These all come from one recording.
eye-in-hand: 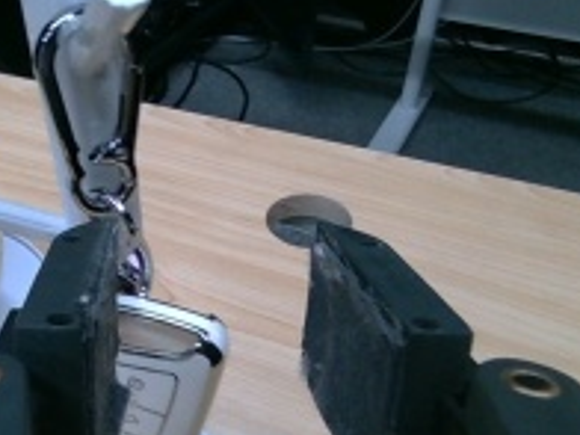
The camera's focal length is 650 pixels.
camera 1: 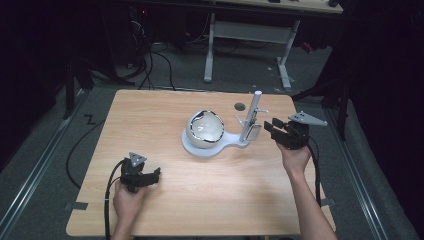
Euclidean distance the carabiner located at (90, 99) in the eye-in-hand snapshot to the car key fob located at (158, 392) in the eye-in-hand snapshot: 72 millimeters
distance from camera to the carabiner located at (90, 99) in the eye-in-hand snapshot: 127 millimeters
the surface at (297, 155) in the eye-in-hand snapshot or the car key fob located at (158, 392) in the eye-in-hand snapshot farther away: the surface at (297, 155) in the eye-in-hand snapshot
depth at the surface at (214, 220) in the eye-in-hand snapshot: 383 millimeters
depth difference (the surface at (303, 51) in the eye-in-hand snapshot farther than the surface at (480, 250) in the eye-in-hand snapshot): 1319 millimeters
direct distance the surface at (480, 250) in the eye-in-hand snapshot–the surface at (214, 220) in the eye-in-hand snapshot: 148 millimeters
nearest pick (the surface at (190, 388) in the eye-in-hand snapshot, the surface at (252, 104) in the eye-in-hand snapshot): the surface at (190, 388) in the eye-in-hand snapshot
